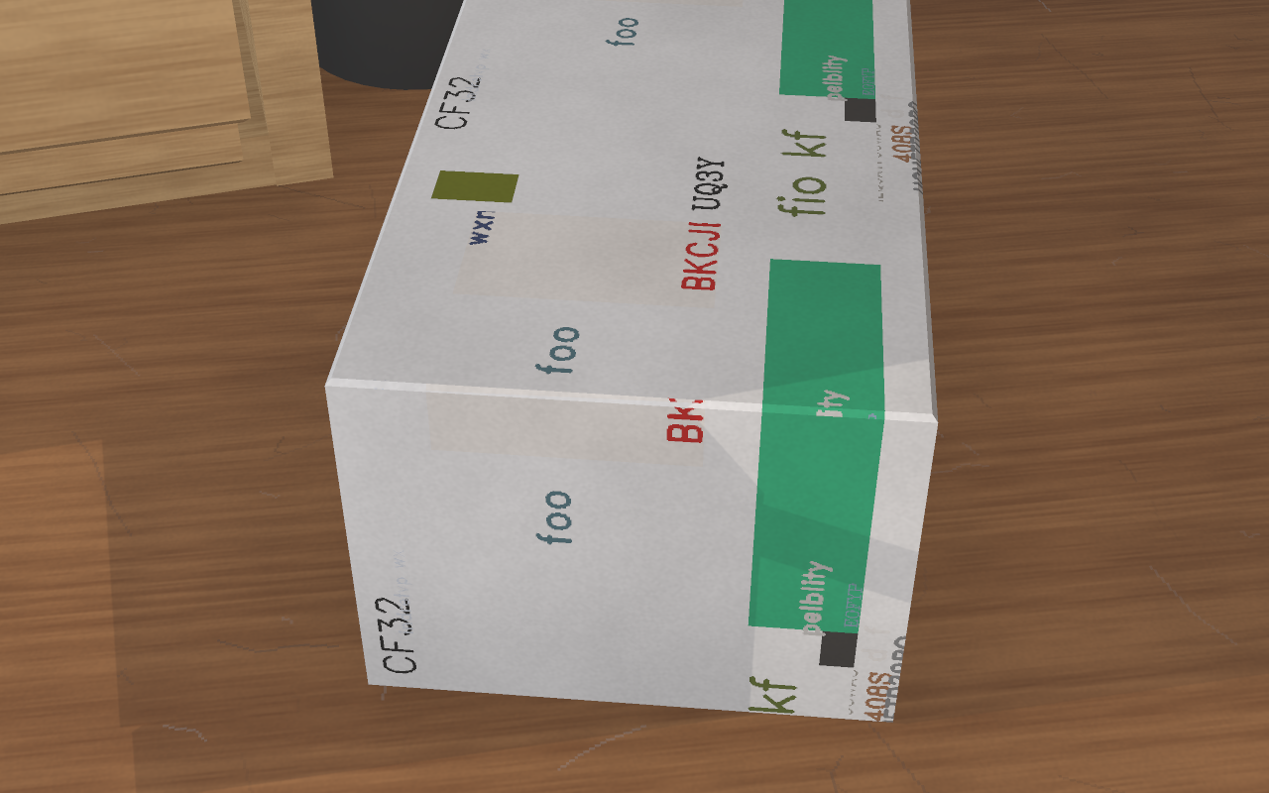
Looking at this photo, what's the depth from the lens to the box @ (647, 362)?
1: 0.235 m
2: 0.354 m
1
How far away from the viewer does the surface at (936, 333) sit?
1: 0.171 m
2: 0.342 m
2
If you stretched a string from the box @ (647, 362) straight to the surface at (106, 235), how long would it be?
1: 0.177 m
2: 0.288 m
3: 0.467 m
1
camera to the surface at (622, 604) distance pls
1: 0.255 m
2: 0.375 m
1
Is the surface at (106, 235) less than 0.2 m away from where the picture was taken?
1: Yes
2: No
2
